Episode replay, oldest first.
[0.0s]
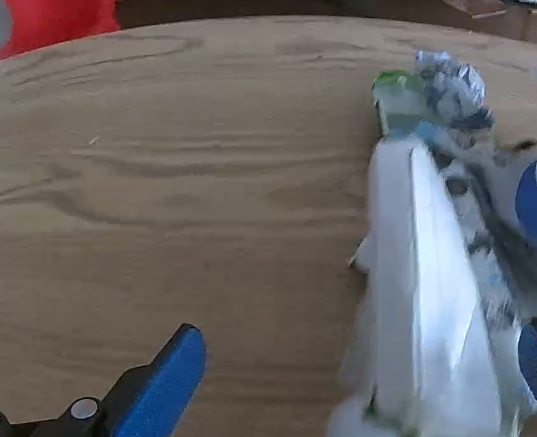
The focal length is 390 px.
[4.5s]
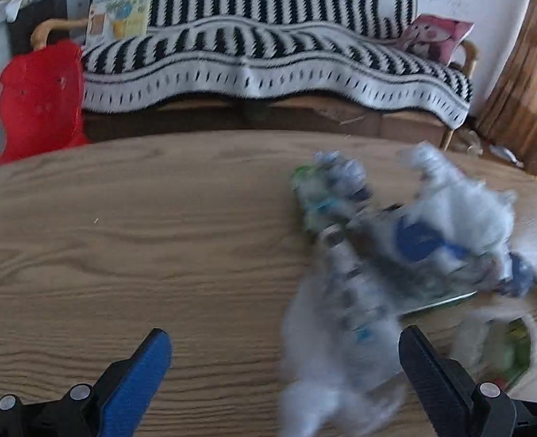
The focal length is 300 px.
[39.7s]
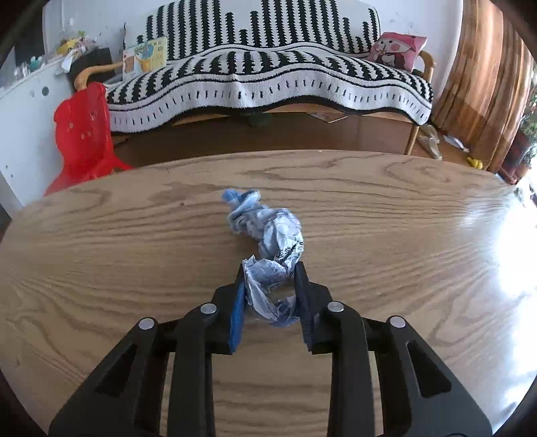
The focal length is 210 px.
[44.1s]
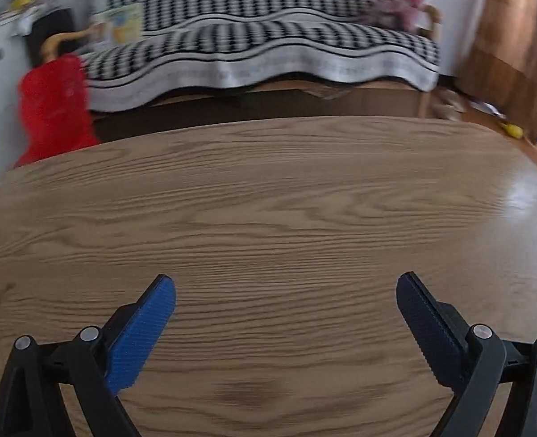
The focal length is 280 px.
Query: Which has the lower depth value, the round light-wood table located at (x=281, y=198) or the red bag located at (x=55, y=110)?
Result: the round light-wood table
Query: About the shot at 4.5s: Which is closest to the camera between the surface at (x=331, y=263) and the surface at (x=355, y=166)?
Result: the surface at (x=331, y=263)
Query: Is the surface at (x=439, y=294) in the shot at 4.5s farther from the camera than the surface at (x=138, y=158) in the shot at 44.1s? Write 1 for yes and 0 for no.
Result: 0
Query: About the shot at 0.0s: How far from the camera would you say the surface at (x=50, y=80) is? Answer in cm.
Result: 30.3 cm
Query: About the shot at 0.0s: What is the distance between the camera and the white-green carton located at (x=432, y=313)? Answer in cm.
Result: 9.8 cm
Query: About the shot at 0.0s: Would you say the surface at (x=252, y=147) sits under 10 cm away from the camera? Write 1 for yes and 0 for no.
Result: 0
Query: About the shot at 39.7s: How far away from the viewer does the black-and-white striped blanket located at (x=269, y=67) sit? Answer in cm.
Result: 55.6 cm
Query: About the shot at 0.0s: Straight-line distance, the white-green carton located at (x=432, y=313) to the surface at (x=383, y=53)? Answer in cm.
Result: 24.0 cm
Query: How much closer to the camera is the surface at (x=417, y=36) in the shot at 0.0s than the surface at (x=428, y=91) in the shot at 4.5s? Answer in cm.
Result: 58.6 cm
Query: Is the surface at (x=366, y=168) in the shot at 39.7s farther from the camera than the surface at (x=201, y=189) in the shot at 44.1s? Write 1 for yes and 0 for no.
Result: 0
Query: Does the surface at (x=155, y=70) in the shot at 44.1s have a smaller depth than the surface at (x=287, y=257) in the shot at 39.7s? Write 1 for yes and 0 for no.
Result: 0
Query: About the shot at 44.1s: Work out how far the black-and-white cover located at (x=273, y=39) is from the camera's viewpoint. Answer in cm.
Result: 77.1 cm
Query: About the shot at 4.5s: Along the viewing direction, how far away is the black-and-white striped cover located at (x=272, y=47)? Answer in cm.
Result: 78.6 cm
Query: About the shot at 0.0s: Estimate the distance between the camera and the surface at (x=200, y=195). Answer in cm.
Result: 21.0 cm
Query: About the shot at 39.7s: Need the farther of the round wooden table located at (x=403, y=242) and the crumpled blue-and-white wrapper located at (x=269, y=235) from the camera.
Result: the round wooden table
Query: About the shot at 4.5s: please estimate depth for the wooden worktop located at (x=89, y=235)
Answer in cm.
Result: 23.4 cm
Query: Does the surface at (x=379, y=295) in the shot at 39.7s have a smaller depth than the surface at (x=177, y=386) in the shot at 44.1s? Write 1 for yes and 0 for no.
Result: 1
